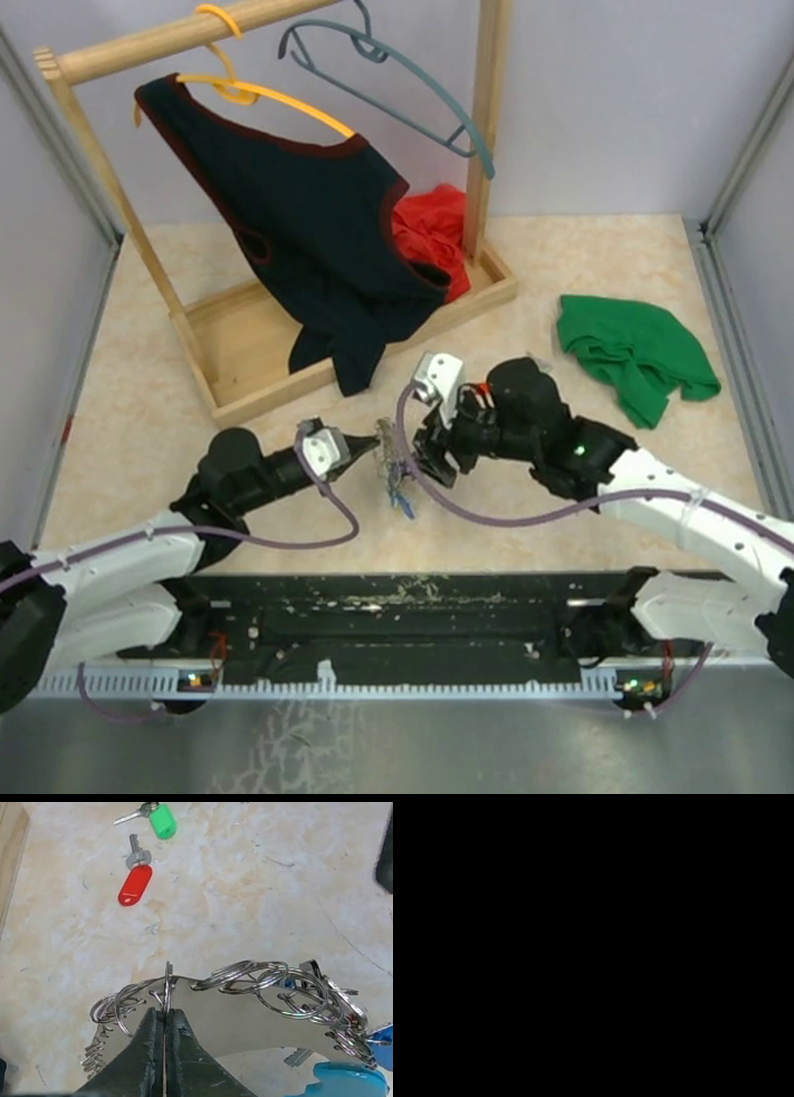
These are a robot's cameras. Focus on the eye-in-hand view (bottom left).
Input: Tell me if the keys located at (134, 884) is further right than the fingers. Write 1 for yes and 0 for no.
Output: 0
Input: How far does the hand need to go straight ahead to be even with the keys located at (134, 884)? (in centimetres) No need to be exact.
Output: 23 centimetres
